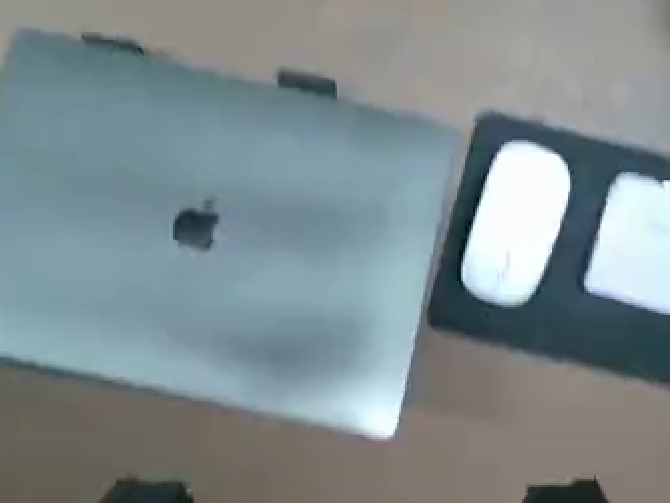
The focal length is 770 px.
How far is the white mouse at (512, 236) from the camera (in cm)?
53.3
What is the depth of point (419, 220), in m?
0.507
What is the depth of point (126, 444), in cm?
57.9
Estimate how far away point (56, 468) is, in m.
0.582
